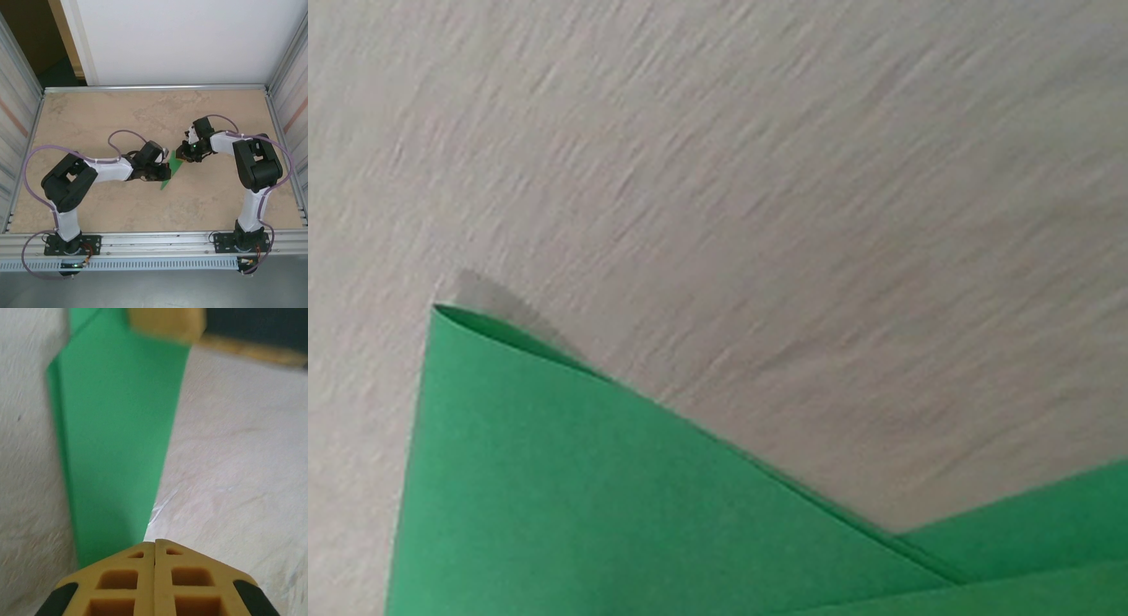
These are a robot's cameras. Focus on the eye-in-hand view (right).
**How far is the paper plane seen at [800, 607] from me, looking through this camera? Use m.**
0.075 m

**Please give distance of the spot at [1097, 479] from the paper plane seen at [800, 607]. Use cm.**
2.3 cm

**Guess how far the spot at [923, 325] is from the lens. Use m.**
0.069 m

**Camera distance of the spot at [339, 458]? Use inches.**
4.2 in

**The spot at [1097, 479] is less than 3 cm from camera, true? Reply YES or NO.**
NO

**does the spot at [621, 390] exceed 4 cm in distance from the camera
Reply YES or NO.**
YES

